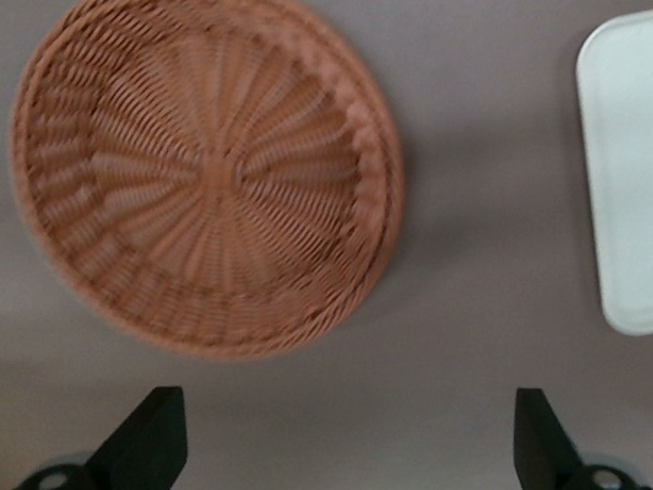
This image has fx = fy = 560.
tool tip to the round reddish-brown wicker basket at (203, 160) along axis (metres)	0.297
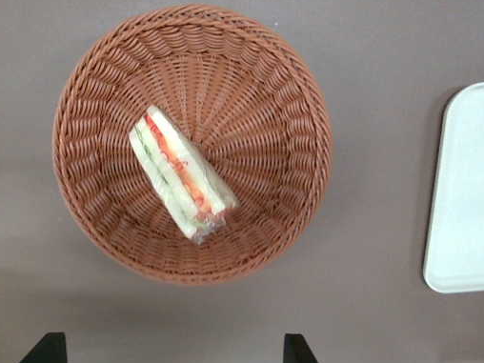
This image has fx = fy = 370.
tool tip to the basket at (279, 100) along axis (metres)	0.264
